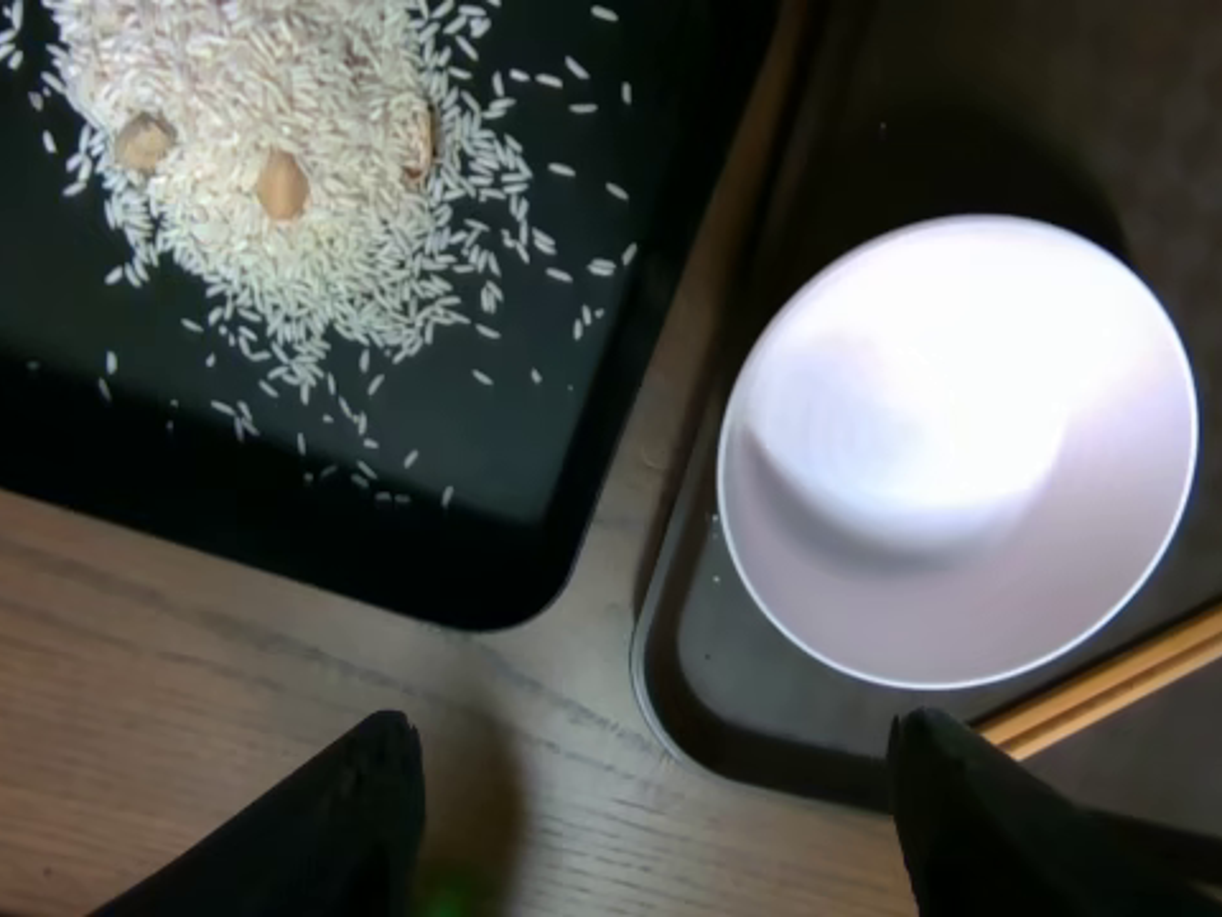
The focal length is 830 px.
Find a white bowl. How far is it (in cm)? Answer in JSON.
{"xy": [958, 447], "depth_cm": 24.2}
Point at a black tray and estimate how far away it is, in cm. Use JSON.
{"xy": [1, 421], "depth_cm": 23.3}
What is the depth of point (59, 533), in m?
0.246
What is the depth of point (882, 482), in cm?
24.6
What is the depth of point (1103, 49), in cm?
22.2
